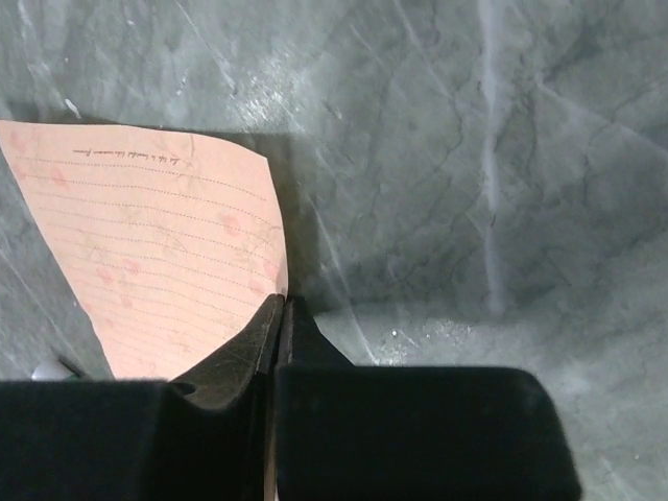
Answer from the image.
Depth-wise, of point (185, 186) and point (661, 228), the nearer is point (661, 228).
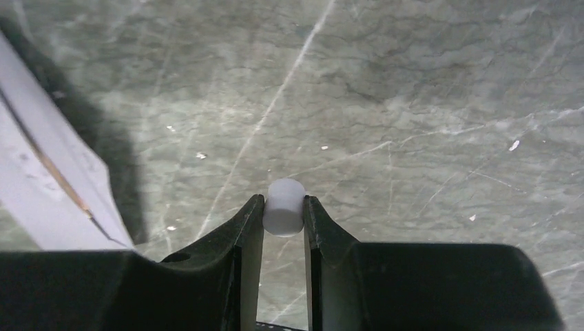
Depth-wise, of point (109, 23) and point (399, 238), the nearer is point (109, 23).
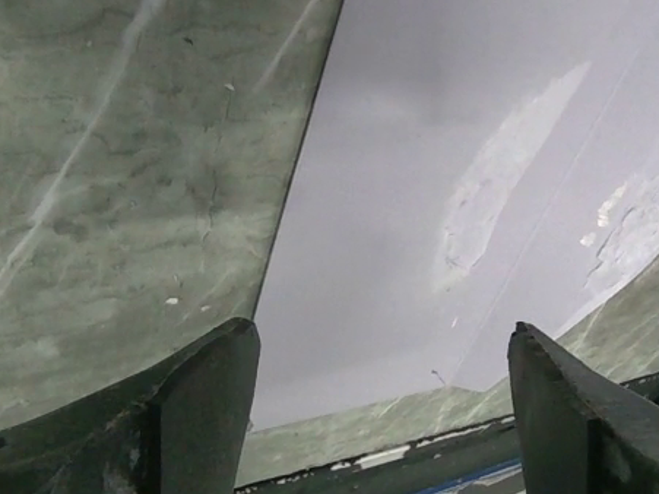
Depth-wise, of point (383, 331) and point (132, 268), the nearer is point (132, 268).
